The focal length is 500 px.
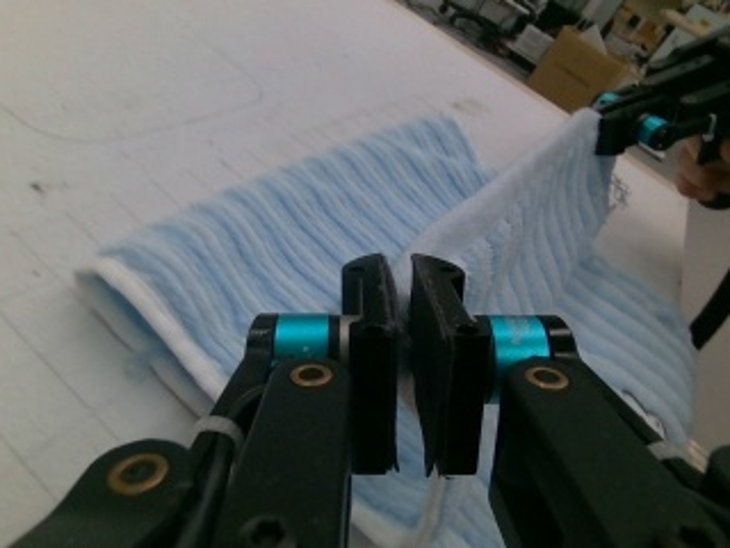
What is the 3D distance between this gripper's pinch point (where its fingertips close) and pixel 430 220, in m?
0.155

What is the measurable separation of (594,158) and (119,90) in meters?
0.255

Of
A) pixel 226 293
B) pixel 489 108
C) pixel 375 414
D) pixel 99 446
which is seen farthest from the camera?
pixel 489 108

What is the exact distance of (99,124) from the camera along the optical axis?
22.2cm

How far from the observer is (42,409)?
5.17 inches

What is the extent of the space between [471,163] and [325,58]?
6.05 inches

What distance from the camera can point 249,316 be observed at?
17.5cm

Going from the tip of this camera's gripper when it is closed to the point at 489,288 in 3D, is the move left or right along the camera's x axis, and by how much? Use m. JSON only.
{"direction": "right", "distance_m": 0.042}

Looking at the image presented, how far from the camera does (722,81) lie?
285 mm

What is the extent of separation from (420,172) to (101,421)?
21.0cm

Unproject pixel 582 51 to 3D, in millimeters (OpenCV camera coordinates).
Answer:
(1133, -1159, 2599)

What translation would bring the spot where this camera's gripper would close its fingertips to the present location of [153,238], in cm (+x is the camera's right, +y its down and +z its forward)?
(-7.9, -2.0, 5.5)

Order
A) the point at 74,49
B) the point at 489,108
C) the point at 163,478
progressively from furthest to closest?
the point at 489,108
the point at 74,49
the point at 163,478

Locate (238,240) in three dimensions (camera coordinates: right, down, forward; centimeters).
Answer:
(-5.0, -1.3, 19.3)

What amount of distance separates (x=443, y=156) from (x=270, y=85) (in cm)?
11.9

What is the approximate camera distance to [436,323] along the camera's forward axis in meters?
0.081

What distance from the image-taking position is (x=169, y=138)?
23.6cm

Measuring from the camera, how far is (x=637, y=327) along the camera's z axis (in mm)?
259

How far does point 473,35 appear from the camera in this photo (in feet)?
10.999

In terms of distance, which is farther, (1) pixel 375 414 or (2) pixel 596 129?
(2) pixel 596 129

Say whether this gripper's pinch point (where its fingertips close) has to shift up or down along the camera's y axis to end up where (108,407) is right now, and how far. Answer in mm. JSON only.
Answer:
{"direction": "down", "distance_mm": 31}

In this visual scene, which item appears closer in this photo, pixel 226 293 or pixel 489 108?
pixel 226 293

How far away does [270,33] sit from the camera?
37.4 centimetres

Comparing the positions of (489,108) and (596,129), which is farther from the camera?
(489,108)

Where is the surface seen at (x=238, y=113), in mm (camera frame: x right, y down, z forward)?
(-71, -90, 275)

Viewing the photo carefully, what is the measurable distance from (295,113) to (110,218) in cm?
14.9

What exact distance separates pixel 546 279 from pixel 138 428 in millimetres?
186
